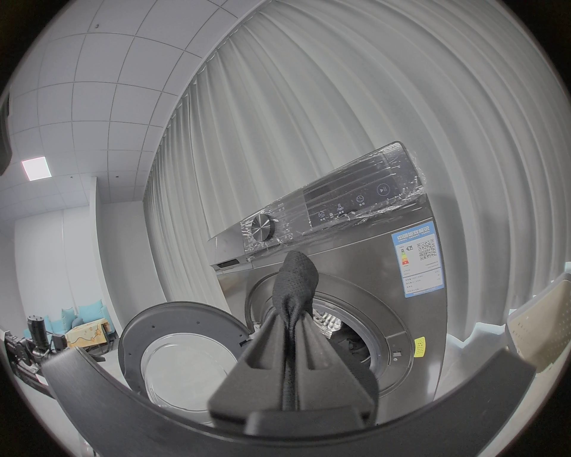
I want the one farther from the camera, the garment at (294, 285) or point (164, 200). point (164, 200)
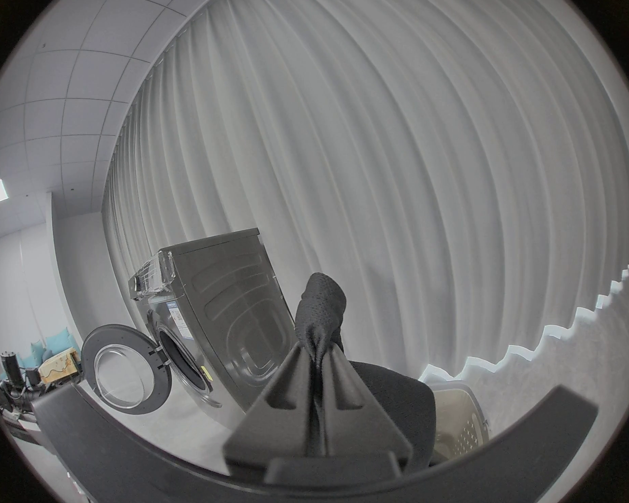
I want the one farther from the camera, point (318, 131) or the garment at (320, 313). point (318, 131)
